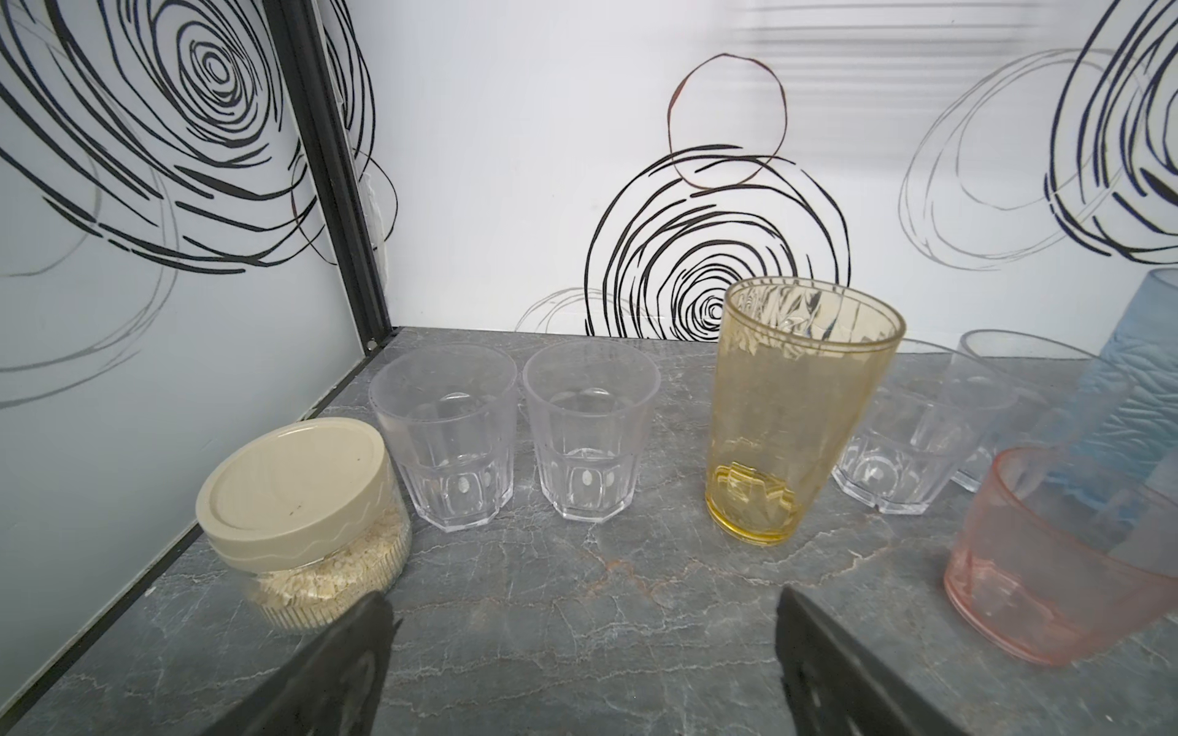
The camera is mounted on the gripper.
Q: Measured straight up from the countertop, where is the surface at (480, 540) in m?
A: Around 0.000 m
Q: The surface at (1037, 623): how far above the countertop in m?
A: Around 0.026 m
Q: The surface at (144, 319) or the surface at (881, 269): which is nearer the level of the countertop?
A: The surface at (881, 269)
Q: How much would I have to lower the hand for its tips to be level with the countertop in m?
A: Around 0.127 m
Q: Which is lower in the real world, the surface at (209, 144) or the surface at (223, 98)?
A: The surface at (209, 144)
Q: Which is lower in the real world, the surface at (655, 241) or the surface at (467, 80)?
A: The surface at (655, 241)
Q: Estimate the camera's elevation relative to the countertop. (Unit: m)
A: Around 0.219 m
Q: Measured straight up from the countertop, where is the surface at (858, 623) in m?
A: Around 0.000 m
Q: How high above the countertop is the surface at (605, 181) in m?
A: Around 0.154 m
